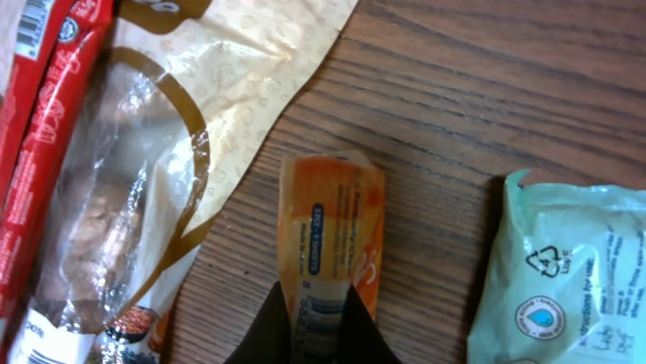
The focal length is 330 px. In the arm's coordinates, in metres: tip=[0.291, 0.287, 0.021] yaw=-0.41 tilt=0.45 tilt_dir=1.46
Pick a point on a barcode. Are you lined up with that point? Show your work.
Barcode: at (32, 25)
Going straight down, the gripper lands at: (319, 300)
Gap right in the picture ~ -0.091 m
Gap up in the picture ~ 0.084 m
Picture right, in the arm's axes = (cos(yaw), sin(yaw)) = (cos(-0.41), sin(-0.41)) = (0.917, -0.399)
Picture up, in the arm's axes = (-sin(yaw), cos(yaw)) = (0.399, 0.917)
Move = gap right * picture right + gap up * picture up = -0.091 * (0.917, -0.399) + 0.084 * (0.399, 0.917) = (-0.050, 0.113) m
New position = tip + move = (0.291, 0.287) + (-0.050, 0.113) = (0.241, 0.400) m
Distance to move = sqrt((-0.050)**2 + 0.113**2) = 0.124 m
Lined up (within 0.02 m)? 0.124 >= 0.02, so no
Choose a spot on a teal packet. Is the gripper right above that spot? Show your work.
Teal packet: at (561, 314)
Going straight down, the gripper lands at: (319, 300)
Gap right in the picture ~ 0.068 m
Gap up in the picture ~ -0.002 m
Picture right, in the arm's axes = (cos(yaw), sin(yaw)) = (cos(-0.41), sin(-0.41)) = (0.917, -0.399)
Picture up, in the arm's axes = (-sin(yaw), cos(yaw)) = (0.399, 0.917)
Move = gap right * picture right + gap up * picture up = 0.068 * (0.917, -0.399) + (-0.002) * (0.399, 0.917) = (0.062, -0.029) m
New position = tip + move = (0.291, 0.287) + (0.062, -0.029) = (0.353, 0.258) m
Distance to move = sqrt(0.062**2 + (-0.029)**2) = 0.068 m
Lined up (within 0.02 m)? 0.068 >= 0.02, so no
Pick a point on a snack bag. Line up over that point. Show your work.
Snack bag: at (205, 67)
Going straight down, the gripper lands at: (319, 300)
Gap right in the picture ~ -0.039 m
Gap up in the picture ~ 0.071 m
Picture right, in the arm's axes = (cos(yaw), sin(yaw)) = (cos(-0.41), sin(-0.41)) = (0.917, -0.399)
Picture up, in the arm's axes = (-sin(yaw), cos(yaw)) = (0.399, 0.917)
Move = gap right * picture right + gap up * picture up = -0.039 * (0.917, -0.399) + 0.071 * (0.399, 0.917) = (-0.007, 0.081) m
New position = tip + move = (0.291, 0.287) + (-0.007, 0.081) = (0.284, 0.368) m
Distance to move = sqrt((-0.007)**2 + 0.081**2) = 0.081 m
Lined up before moving (within 0.02 m)? 0.081 >= 0.02, so no
